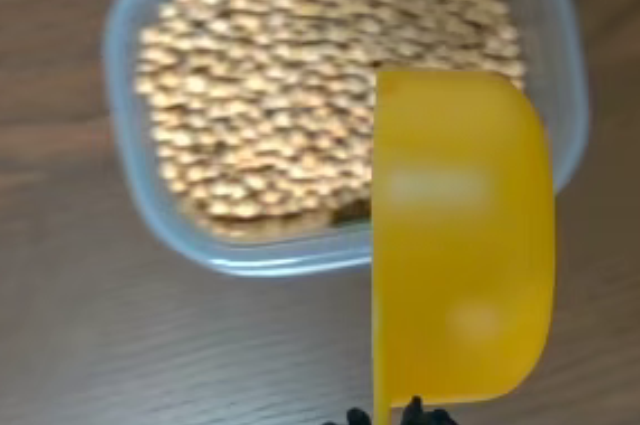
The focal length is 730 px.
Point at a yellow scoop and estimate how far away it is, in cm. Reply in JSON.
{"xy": [459, 153], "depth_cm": 10.2}
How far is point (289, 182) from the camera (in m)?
0.263
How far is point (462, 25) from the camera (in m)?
0.277
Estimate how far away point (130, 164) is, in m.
0.243
